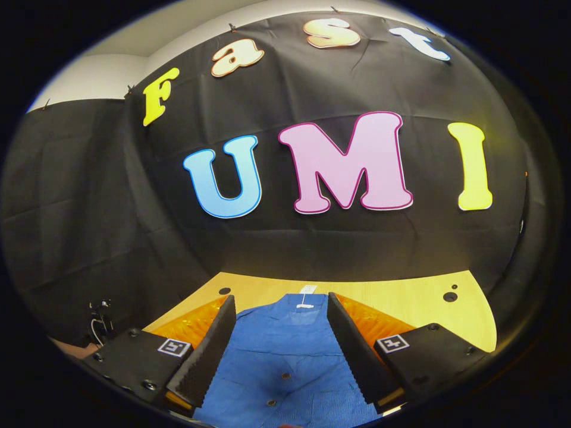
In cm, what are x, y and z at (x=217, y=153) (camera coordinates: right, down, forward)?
(-26.0, -27.2, 67.3)

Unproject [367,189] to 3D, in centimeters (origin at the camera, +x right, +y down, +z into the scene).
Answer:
(24.3, -8.2, 52.3)

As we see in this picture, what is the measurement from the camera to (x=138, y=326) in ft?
2.48

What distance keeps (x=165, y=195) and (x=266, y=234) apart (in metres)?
0.61

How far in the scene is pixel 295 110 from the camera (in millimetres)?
530

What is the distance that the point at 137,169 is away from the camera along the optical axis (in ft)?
2.61

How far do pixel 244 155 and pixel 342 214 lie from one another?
412mm

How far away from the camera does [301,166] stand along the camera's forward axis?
0.59 m

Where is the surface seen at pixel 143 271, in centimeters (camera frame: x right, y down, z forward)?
(-80.4, 36.6, 80.8)

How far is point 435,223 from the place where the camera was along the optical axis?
0.46 m

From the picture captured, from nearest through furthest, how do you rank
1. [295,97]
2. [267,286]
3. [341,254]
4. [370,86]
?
[370,86]
[295,97]
[341,254]
[267,286]

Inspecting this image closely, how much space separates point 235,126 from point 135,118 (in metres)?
0.73

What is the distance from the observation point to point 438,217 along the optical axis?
1.479ft

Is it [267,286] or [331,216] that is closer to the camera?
[331,216]

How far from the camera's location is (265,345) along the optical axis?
15.75 inches

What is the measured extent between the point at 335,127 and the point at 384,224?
1.207 feet

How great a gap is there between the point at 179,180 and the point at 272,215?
1.626 feet

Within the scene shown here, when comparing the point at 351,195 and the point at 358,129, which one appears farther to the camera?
the point at 351,195

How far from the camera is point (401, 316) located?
407 mm

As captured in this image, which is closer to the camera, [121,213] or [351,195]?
[351,195]

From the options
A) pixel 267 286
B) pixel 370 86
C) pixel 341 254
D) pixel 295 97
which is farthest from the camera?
pixel 267 286

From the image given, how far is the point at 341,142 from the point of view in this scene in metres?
0.51

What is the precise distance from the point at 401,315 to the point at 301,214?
503 mm
